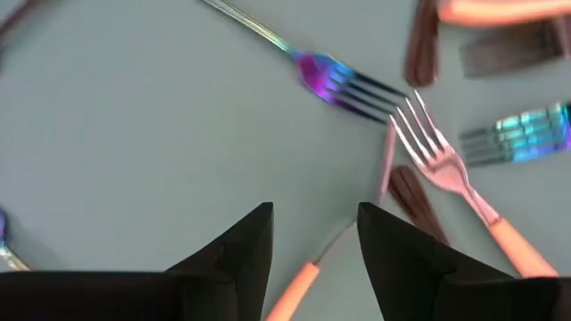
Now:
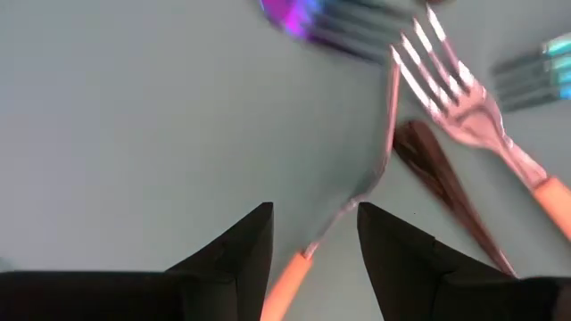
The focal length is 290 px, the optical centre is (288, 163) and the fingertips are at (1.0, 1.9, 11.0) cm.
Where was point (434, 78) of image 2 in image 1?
[419, 137]
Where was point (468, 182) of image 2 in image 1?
[442, 217]
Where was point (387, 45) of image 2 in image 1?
[387, 112]
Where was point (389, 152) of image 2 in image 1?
[384, 189]
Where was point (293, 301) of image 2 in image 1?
[300, 303]
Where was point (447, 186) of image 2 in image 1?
[426, 221]
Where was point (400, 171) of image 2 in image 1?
[391, 204]
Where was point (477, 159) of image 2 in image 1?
[449, 200]
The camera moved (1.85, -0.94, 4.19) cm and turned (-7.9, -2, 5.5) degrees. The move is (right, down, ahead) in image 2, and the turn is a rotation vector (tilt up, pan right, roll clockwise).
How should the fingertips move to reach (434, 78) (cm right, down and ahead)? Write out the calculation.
In image 1: (419, 137)
Lens distortion: small
Without the rotation = (419, 137) rotated by (7.9, 2, -5.5) degrees = (430, 82)
Disparity in x = 430 − 434 = -4 px, too small to triangulate
Depth ≈ 12.8 cm
Right of the camera = (x − centre x) × depth ÷ focal length = (434 − 288) × 12.8 ÷ 290 = 6.4 cm
Down from the camera = (y − centre y) × depth ÷ focal length = (78 − 163) × 12.8 ÷ 290 = -3.8 cm
From the fingertips = (right, down, depth) − fingertips = (6.4, -3.8, 12.8) − (1.0, 1.9, 11.0) = (5.4, -5.7, 1.8) cm
Would the fingertips close on that exact spot? no
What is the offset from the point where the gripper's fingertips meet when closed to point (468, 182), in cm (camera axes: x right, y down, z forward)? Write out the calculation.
In image 1: (442, 217)
Lens distortion: small
Without the rotation = (442, 217) rotated by (7.9, 2, -5.5) degrees = (456, 162)
Disparity in y = 162 − 182 = -20 px
Pixels from centre = 162 − 163 = -1 px
Depth = (focal length × move down − pixels from centre × move ahead) ÷ disparity = (290 × (-0.94) − (-1) × 4.19) ÷ (-20) = (-272.6 − (-4.19)) ÷ (-20) = -268.41 ÷ (-20) = 13.4 cm
Right of the camera = (x − centre x) × depth ÷ focal length = (468 − 288) × 13.4 ÷ 290 = 8.3 cm
Down from the camera = (y − centre y) × depth ÷ focal length = (182 − 163) × 13.4 ÷ 290 = 0.9 cm
From the fingertips = (right, down, depth) − fingertips = (8.3, 0.9, 13.4) − (1.0, 1.9, 11.0) = (7.3, -1.0, 2.4) cm
Would the fingertips close on that exact spot? no
